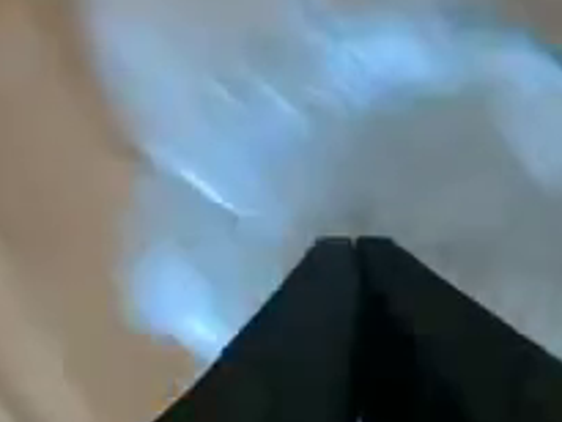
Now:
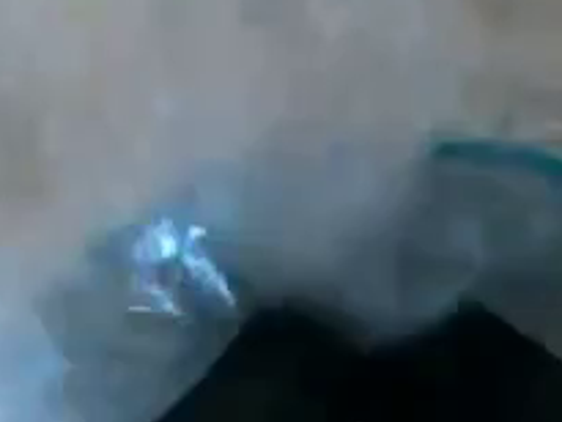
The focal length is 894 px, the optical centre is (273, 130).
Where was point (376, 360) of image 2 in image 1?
on the gripper
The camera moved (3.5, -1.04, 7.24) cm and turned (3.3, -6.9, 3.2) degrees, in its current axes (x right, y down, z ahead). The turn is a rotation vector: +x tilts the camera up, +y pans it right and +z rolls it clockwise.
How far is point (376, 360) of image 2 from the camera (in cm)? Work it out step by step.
In image 1: it moves with the camera, so can't triangulate
Depth: about 8.6 cm
